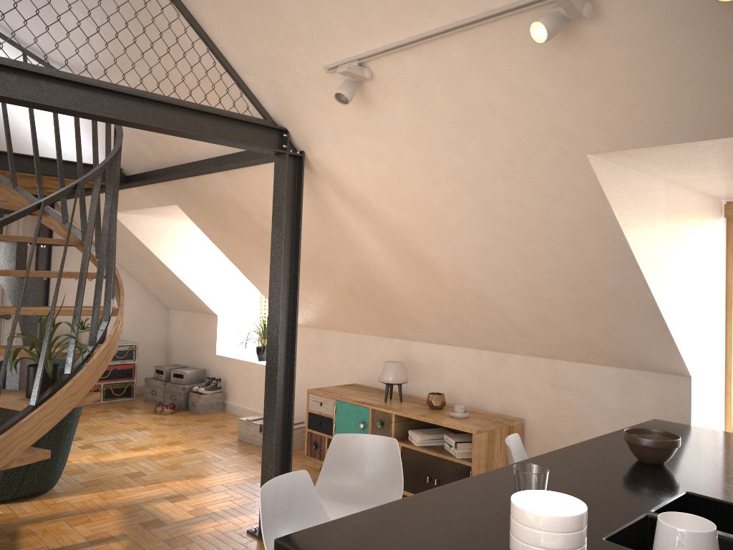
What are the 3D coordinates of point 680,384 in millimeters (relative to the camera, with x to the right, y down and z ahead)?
(1882, 816, 3802)

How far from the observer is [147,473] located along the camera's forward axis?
5.00 meters

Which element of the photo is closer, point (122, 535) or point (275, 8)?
point (275, 8)

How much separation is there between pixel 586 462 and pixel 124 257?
6.55m

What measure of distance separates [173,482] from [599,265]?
348 cm

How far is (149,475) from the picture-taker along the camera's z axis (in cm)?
494

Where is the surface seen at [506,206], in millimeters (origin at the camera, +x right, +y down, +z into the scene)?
(758, -224, 3433)

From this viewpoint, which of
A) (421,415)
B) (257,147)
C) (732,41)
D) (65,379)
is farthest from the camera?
(421,415)

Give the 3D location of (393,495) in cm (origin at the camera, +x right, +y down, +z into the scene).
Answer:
(12, 109, 279)

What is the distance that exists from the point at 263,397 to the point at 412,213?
12.2 feet

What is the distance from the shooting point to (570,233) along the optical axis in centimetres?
334

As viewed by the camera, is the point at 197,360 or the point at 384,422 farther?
the point at 197,360

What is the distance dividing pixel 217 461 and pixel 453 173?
3.41m

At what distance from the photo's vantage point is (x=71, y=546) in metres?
3.64

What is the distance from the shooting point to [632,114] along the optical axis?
2599 millimetres

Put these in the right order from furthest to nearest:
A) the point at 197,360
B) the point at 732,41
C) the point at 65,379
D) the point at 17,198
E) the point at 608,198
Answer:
the point at 197,360, the point at 17,198, the point at 65,379, the point at 608,198, the point at 732,41

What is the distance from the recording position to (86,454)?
5444mm

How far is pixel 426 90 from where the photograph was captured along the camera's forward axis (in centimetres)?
308

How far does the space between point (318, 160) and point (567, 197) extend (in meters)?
1.58

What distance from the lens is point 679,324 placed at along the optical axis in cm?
364

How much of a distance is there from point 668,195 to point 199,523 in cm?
346

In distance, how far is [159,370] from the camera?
781 centimetres

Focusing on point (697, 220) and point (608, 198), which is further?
point (697, 220)
